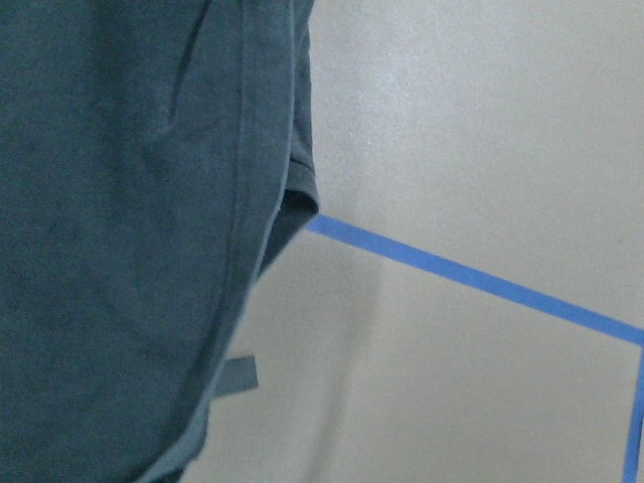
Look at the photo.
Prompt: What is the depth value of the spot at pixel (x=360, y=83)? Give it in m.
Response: 0.248 m

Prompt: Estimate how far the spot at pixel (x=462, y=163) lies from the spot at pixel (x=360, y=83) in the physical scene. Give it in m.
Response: 0.072 m

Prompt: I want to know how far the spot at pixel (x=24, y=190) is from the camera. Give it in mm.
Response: 184 mm

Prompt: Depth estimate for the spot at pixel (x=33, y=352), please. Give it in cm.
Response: 17.9 cm

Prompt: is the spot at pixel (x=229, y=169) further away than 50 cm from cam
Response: no

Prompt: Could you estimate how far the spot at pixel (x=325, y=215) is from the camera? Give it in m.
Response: 0.234 m

